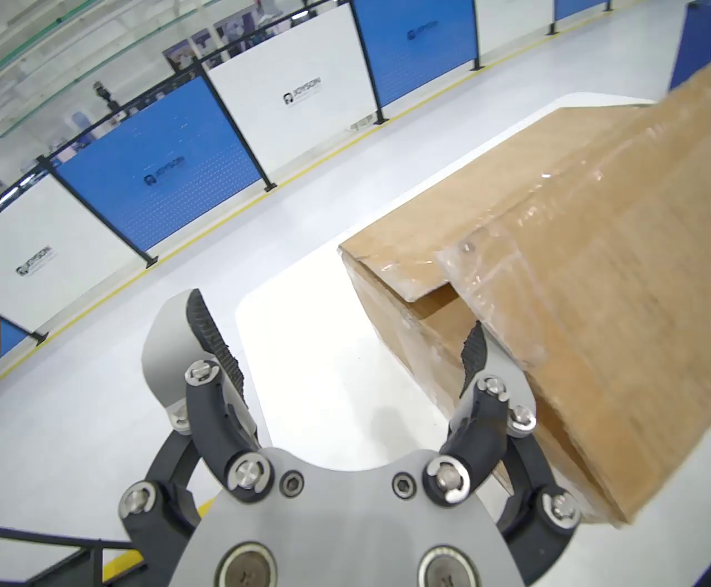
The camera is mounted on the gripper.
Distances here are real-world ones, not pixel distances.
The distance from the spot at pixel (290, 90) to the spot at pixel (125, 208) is 1.78 m.
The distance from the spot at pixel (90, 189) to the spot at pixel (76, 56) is 1.61 m.
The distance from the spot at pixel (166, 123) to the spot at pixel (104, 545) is 2.64 m.
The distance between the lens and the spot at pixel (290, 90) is 2.30 m.
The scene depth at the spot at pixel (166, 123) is 2.04 m.
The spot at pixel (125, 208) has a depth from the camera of 2.22 m.
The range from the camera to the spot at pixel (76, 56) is 2.24 m.
